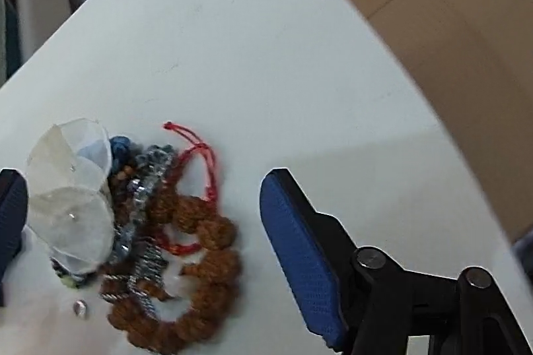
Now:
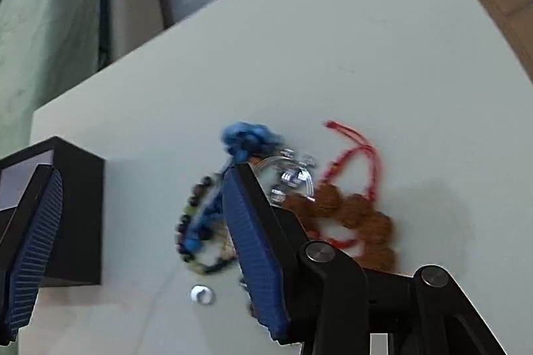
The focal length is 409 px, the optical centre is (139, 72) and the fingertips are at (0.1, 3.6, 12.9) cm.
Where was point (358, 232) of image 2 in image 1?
[198, 237]
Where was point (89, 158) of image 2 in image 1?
out of view
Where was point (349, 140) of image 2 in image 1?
[185, 140]
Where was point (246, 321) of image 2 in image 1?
[113, 332]
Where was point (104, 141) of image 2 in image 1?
out of view
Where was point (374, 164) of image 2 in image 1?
[212, 163]
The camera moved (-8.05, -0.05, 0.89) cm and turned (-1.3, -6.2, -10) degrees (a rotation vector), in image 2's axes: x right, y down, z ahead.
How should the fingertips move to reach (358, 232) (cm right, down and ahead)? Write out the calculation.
Match in image 1: (198, 237)
Lens distortion: too large to triangulate
Depth ≈ 18.2 cm
Right of the camera ≈ 11.6 cm
Down from the camera ≈ 8.5 cm
Offset = (right, down, depth) − fingertips = (11.6, 8.5, 18.2) − (0.1, 3.6, 12.9) = (11.5, 4.9, 5.3) cm
Between the fingers? no
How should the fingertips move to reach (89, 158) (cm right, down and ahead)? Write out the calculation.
Match in image 1: out of view, so can't triangulate
Depth ≈ 34.3 cm
Right of the camera ≈ -4.3 cm
Down from the camera ≈ 7.4 cm
Offset = (right, down, depth) − fingertips = (-4.3, 7.4, 34.3) − (0.1, 3.6, 12.9) = (-4.4, 3.8, 21.4) cm
Between the fingers? no
